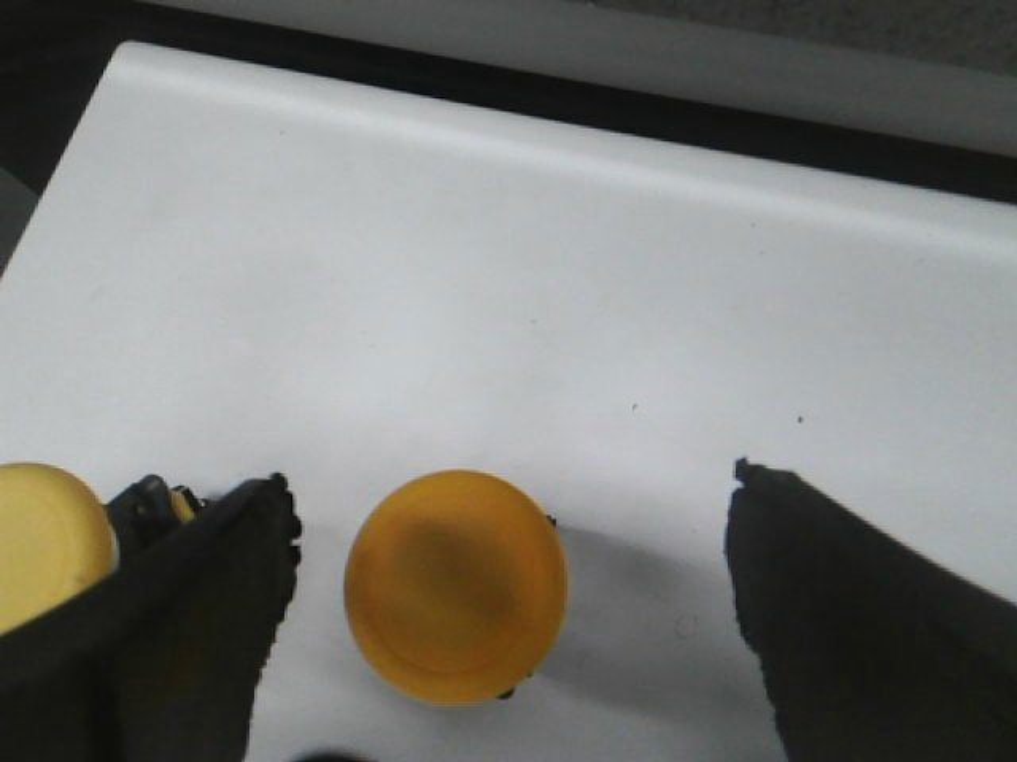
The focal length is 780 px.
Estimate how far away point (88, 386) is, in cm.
22.9
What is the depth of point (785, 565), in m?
0.100
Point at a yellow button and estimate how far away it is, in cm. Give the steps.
Pixel: (456, 580)
Opposite edges: (456, 472), (456, 704)
Apparent size = 704 - 472 = 232 px
Physical size ~ 3.8 cm
Depth = focal length * physical size / apparent size = 780 * 3.8 / 232 = 12.8 cm
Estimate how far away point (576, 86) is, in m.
0.247
